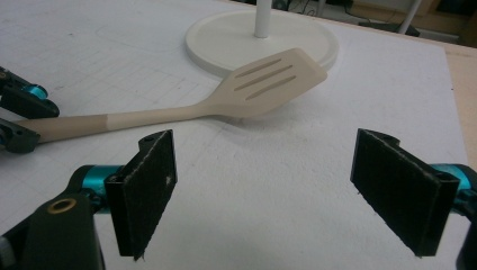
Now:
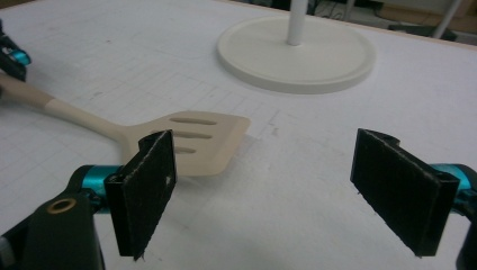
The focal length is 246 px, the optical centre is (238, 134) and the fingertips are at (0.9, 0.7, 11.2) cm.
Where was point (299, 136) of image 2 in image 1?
[265, 124]
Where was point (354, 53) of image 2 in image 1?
[319, 45]
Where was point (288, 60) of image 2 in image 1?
[256, 52]
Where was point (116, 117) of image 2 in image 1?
[79, 110]
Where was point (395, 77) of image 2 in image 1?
[356, 67]
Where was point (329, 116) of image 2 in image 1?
[293, 105]
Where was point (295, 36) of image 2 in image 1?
[262, 29]
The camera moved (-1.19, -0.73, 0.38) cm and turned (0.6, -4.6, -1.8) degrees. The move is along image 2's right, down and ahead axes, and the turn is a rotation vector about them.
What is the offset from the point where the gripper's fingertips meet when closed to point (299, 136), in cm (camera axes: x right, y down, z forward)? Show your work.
Match in image 1: (265, 124)
Lens distortion: small
Corrected for the turn = (265, 124) rotated by (-0.6, 4.6, 1.8) degrees = (285, 128)
Parallax in x = 285 − 299 = -14 px
Pixels from centre = 285 − 238 = 47 px
Depth = (focal length × move right − pixels from centre × move ahead) / parallax = (246 × (-1.19) − 47 × 0.38) / (-14) = (-292.74 − 17.86) / (-14) = -310.6 / (-14) = 22.2 cm
Right of the camera = (x − centre x) × depth / focal length = (299 − 238) × 22.2 / 246 = 5.5 cm
Down from the camera = (y − centre y) × depth / focal length = (136 − 134) × 22.2 / 246 = 0.2 cm
From the fingertips = (right, down, depth) − fingertips = (5.5, 0.2, 22.2) − (0.9, 0.7, 11.2) = (4.6, -0.5, 11.0) cm
Between the fingers? no
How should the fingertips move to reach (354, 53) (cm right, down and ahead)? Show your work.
Match in image 1: (319, 45)
Lens distortion: small, but there's too little parallax to triangulate reliably
Depth by eye ≈ 30.3 cm
Right of the camera ≈ 14.5 cm
Down from the camera ≈ -10.1 cm
From the fingertips = (right, down, depth) − fingertips = (14.5, -10.1, 30.3) − (0.9, 0.7, 11.2) = (13.6, -10.8, 19.1) cm
Between the fingers? no
